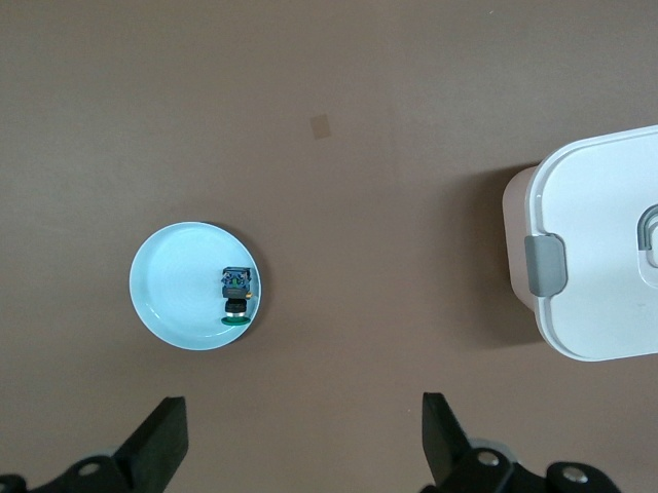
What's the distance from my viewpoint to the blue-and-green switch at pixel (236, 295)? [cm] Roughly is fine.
54 cm
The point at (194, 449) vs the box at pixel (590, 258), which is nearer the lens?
the box at pixel (590, 258)
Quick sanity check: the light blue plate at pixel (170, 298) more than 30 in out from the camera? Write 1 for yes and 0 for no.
0
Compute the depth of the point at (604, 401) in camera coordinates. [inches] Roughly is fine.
23 in
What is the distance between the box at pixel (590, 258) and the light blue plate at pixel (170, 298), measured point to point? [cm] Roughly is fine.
53 cm
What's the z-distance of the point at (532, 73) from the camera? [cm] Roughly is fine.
52 cm
